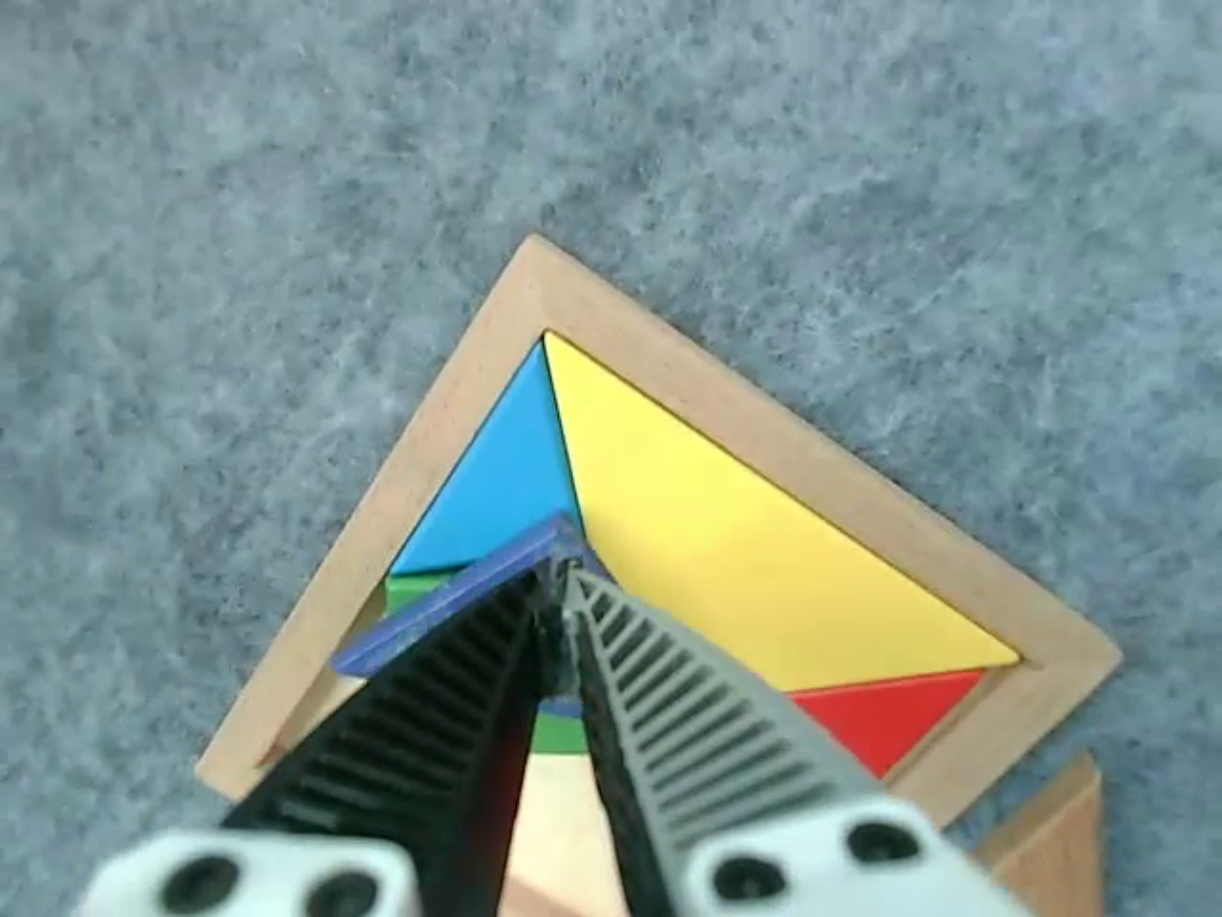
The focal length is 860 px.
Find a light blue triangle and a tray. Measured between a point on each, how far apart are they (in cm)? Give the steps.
Light blue triangle: at (501, 480), depth ≈ 14.0 cm
Tray: at (480, 344), depth ≈ 13.3 cm
Difference across the image ≈ 2.1 cm
Depth difference = 14.0 − 13.3 = 0.7 cm
Distance = √(difference across the image² + depth difference²) = √(2.1² + 0.7²) = 2.2 cm
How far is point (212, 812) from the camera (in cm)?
17.8
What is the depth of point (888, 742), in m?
0.154
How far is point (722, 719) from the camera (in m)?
0.094
